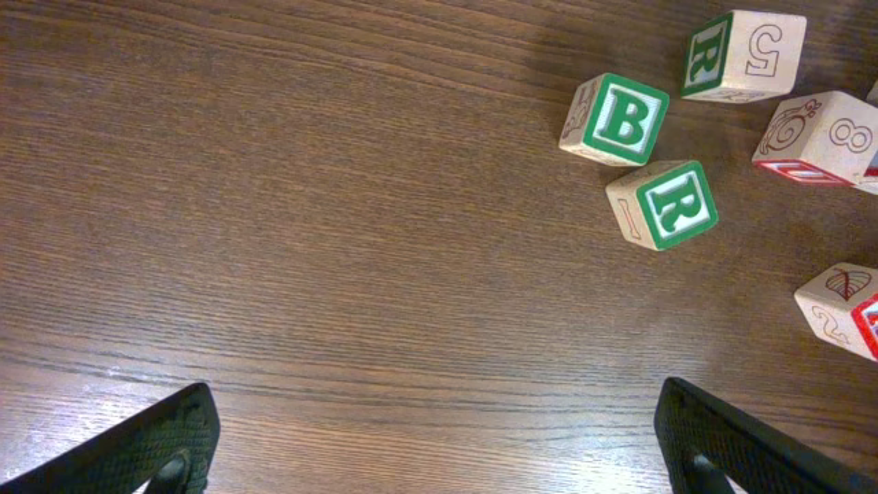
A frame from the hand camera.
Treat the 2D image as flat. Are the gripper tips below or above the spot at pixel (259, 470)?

The gripper tips appear above the spot at pixel (259, 470) in the 2D image.

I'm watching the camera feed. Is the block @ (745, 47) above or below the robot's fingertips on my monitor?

In the image, the block @ (745, 47) is above the robot's fingertips.

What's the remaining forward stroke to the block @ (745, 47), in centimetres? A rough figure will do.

The remaining forward travel before the fingers are even with the block @ (745, 47) is 12 centimetres.

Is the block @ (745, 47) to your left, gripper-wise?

no

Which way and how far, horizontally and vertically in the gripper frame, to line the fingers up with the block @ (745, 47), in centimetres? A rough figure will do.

In the gripper's frame, pointing the fingers straight at the block @ (745, 47) calls for a shift of 12 centimetres to the right and 7 centimetres up.

